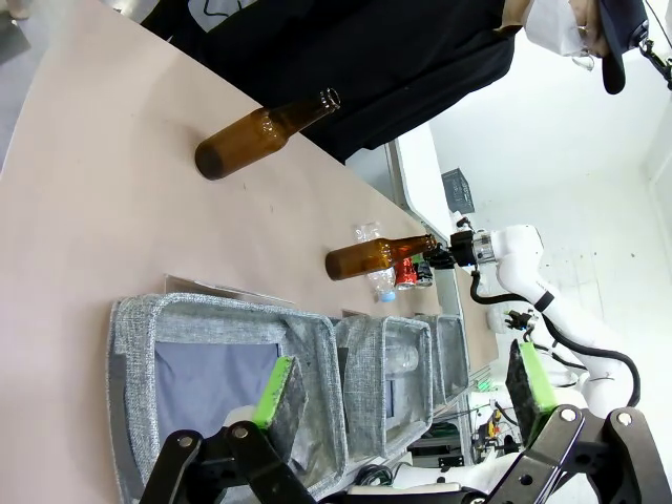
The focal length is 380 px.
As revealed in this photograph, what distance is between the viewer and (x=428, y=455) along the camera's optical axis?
204.4cm

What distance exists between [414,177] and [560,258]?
8.253 feet

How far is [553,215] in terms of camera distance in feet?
10.46

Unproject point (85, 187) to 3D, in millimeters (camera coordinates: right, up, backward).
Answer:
(-240, 67, -306)

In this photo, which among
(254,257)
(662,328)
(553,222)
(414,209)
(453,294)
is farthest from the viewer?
(553,222)

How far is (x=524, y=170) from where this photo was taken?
9.956ft

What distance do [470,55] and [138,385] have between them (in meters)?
0.73

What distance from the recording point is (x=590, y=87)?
6.227 feet

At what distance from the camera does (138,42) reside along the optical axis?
381 millimetres

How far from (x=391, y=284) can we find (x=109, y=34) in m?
0.72

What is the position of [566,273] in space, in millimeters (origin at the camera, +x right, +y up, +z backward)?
(2109, -145, -3049)

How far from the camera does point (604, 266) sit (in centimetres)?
284.5

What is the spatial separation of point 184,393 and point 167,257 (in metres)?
0.14

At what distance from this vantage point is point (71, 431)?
24.2 centimetres

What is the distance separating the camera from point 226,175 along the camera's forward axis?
18.16 inches

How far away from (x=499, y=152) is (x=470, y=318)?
1529mm

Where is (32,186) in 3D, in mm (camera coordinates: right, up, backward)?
(-268, 63, -256)

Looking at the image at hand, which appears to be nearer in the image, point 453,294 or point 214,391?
point 214,391

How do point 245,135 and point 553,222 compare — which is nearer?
point 245,135

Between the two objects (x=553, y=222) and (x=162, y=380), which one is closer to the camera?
(x=162, y=380)

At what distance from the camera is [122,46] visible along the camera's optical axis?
14.11 inches

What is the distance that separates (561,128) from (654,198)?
1314 millimetres

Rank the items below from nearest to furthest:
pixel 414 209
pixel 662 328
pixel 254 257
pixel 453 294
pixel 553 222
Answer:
pixel 254 257
pixel 414 209
pixel 453 294
pixel 662 328
pixel 553 222
